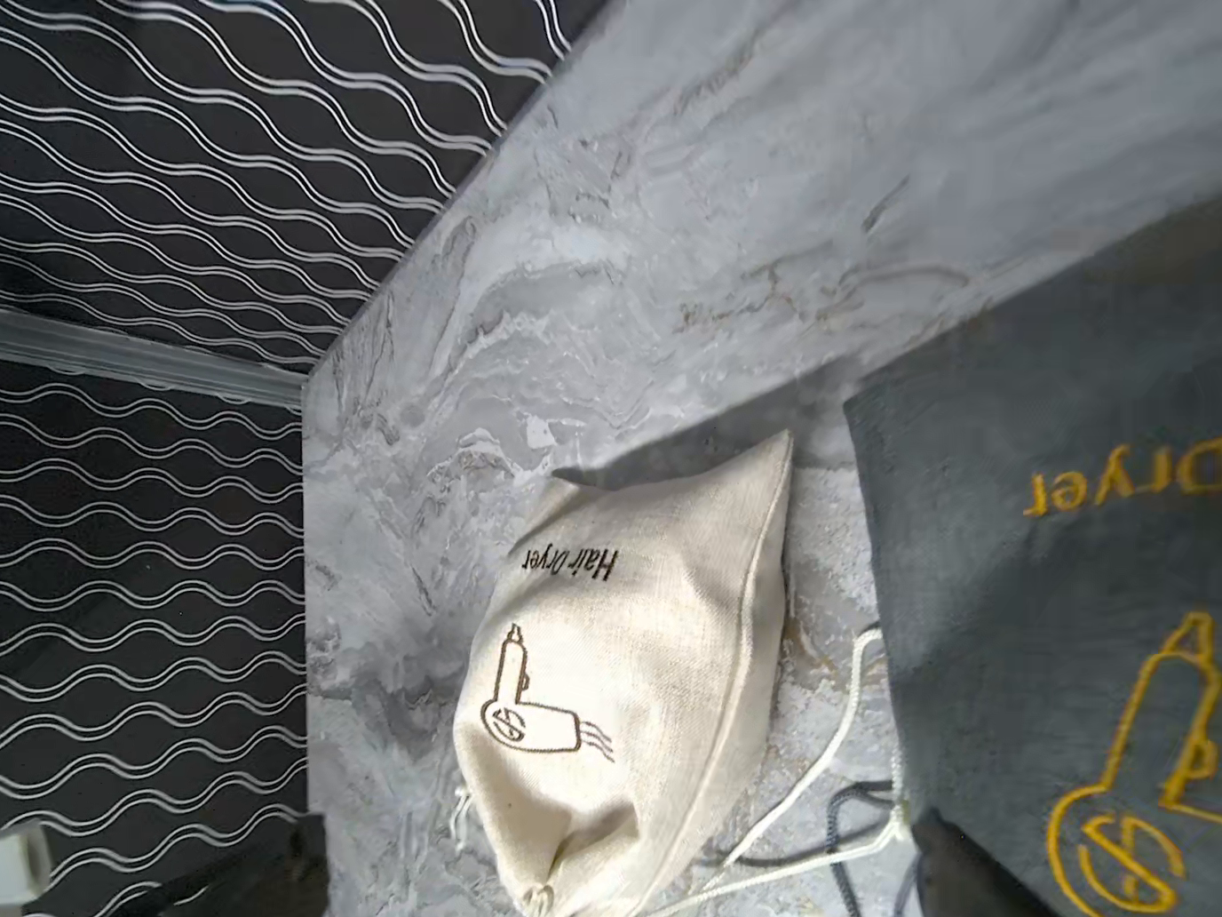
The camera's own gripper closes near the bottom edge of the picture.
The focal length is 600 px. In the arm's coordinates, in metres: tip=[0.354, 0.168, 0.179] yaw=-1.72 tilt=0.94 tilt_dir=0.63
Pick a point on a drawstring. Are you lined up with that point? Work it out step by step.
Drawstring: at (816, 860)
Going straight down, the gripper lands at: (914, 745)
Error right in the image ≈ -0.056 m
Error up in the image ≈ -0.056 m
Image right, in the arm's axes = (cos(yaw), sin(yaw)) = (cos(-1.72), sin(-1.72)) = (-0.149, -0.989)
Image up, in the arm's axes = (-sin(yaw), cos(yaw)) = (0.989, -0.149)
Move = error right · image right + error up · image up = -0.056 · (-0.149, -0.989) + (-0.056) · (0.989, -0.149) = (-0.047, 0.064) m
New position = tip + move = (0.354, 0.168) + (-0.047, 0.064) = (0.307, 0.232) m
Distance to move = √((-0.047)² + 0.064²) = 0.079 m
Lined up (within 0.02 m)? 0.079 ≥ 0.02, so no
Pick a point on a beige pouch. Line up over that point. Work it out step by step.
Beige pouch: at (614, 701)
Going straight down, the gripper lands at: (914, 745)
Error right in the image ≈ -0.108 m
Error up in the image ≈ 0.005 m
Image right, in the arm's axes = (cos(yaw), sin(yaw)) = (cos(-1.72), sin(-1.72)) = (-0.149, -0.989)
Image up, in the arm's axes = (-sin(yaw), cos(yaw)) = (0.989, -0.149)
Move = error right · image right + error up · image up = -0.108 · (-0.149, -0.989) + 0.005 · (0.989, -0.149) = (0.021, 0.106) m
New position = tip + move = (0.354, 0.168) + (0.021, 0.106) = (0.375, 0.274) m
Distance to move = √(0.021² + 0.106²) = 0.108 m
Lined up before moving (within 0.02 m)? 0.108 ≥ 0.02, so no
